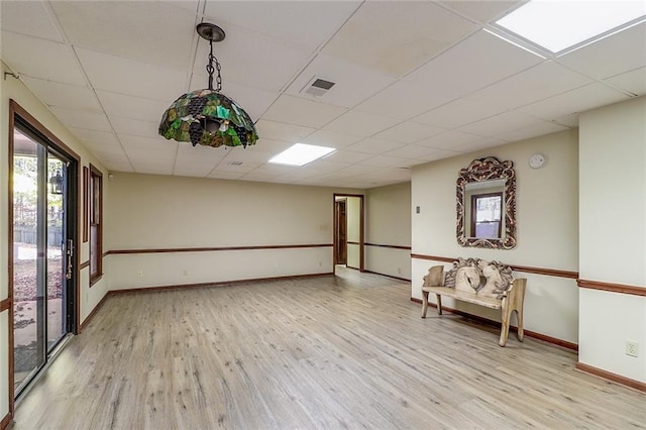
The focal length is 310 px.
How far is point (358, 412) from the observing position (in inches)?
88.0

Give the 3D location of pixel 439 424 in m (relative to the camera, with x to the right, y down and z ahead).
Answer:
(0.79, 1.41, 2.10)

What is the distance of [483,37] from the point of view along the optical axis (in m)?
1.73

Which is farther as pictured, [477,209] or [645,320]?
[477,209]

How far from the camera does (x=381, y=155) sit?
14.9 ft

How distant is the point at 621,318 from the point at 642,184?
114 centimetres

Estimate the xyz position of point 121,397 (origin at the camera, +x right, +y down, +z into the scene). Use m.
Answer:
(-1.56, 1.41, 2.41)

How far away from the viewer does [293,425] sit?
2.09 meters

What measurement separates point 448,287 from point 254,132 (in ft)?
12.2

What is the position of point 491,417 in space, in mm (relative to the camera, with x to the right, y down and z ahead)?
(1173, 1413, 2172)

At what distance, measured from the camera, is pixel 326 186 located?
26.5ft

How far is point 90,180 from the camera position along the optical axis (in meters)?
4.45

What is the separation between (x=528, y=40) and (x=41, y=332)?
4.48 metres

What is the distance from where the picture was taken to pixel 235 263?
702 centimetres

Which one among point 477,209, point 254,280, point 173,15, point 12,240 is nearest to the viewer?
point 173,15

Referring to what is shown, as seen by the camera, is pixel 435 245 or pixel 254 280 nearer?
pixel 435 245

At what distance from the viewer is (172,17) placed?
1.54m

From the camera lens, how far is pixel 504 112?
2865mm

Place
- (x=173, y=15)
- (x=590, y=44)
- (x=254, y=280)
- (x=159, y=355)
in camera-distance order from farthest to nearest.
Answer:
(x=254, y=280), (x=159, y=355), (x=590, y=44), (x=173, y=15)

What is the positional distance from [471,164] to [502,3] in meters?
3.16

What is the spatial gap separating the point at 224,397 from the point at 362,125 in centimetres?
274

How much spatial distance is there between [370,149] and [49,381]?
405 centimetres

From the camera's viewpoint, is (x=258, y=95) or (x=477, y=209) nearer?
(x=258, y=95)
